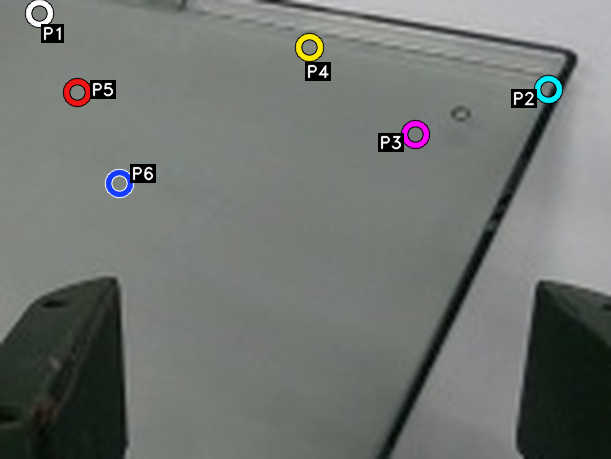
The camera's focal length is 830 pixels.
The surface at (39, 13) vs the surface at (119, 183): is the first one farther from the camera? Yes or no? Yes.
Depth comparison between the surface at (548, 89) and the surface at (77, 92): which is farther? The surface at (77, 92).
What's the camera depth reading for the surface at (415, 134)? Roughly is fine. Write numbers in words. Fifteen centimetres.
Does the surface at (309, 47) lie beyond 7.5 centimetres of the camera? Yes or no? Yes.
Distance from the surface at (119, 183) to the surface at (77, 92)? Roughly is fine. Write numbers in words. Three centimetres.
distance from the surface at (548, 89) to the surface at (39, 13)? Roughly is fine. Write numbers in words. Eleven centimetres.
